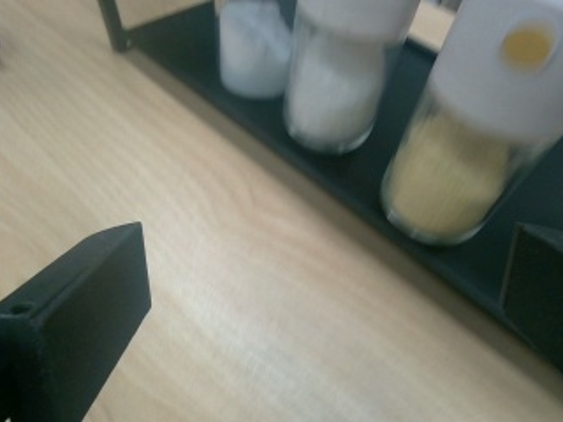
Between the white jars at (255, 46) and the point at (380, 347), what's closest to the camera? the point at (380, 347)
Is the point at (247, 23) at a shallower depth than the point at (377, 41)? nope
The point at (336, 322) vs the point at (379, 238): is the first one nearer the camera? yep
How do the point at (106, 220) and the point at (7, 90) compare, which is closer to the camera? the point at (106, 220)
How distant is the point at (7, 90) from the white jars at (255, 46)? 16.7 cm
Give me the direct distance from the point at (247, 23) to the point at (336, 322). 18.1 cm
